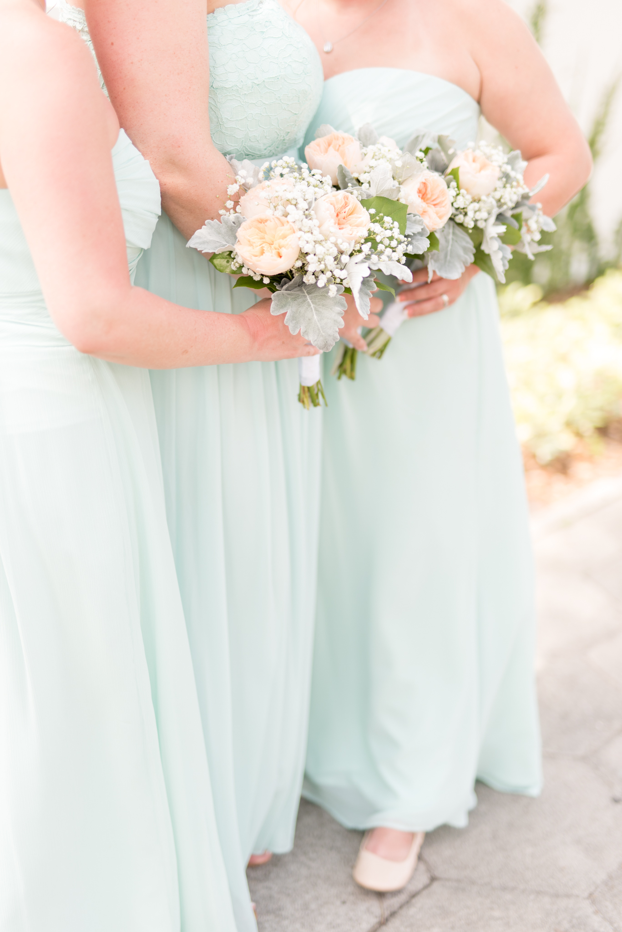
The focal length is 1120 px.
Distance of the strapless mint dress at x=422, y=544 relative to the blush ballet flat shoe at x=386, y=868?
Answer: 1.7 ft
How far back from the lens is the blush ballet flat shoe?
Answer: 5.8 ft
camera to pixel x=518, y=696 longer than camera to pixel x=60, y=681? Yes or no?
Answer: yes
farther from camera: the strapless mint dress at x=422, y=544 or pixel x=194, y=498?
Answer: the strapless mint dress at x=422, y=544
What distance separates pixel x=474, y=360 from the camera?
Answer: 5.8 ft
Using depth, how far is pixel x=60, y=681 from pixel x=194, y=498?
Answer: 1.0 ft
